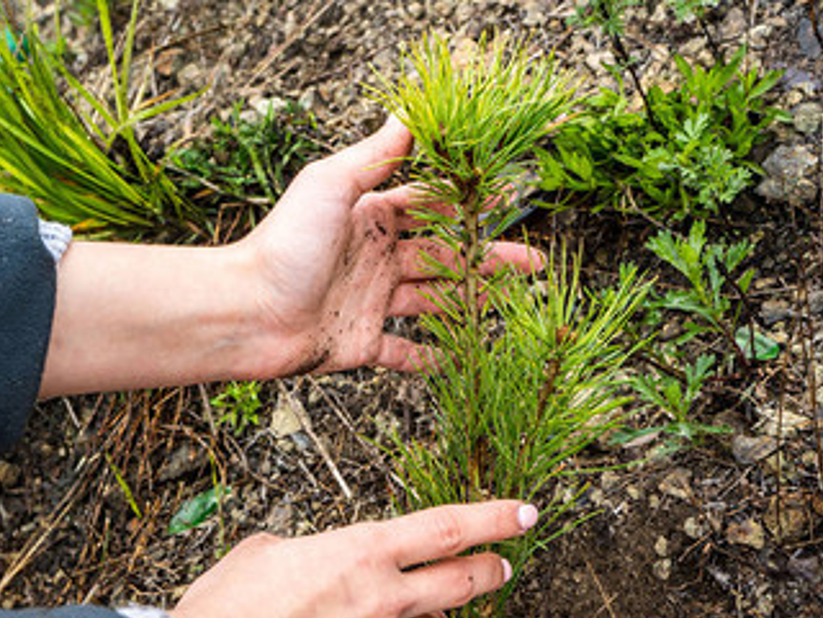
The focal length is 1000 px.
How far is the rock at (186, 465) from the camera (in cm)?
73.6
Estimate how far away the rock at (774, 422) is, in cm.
56.5
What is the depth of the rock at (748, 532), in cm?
55.1
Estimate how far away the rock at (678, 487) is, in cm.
58.0
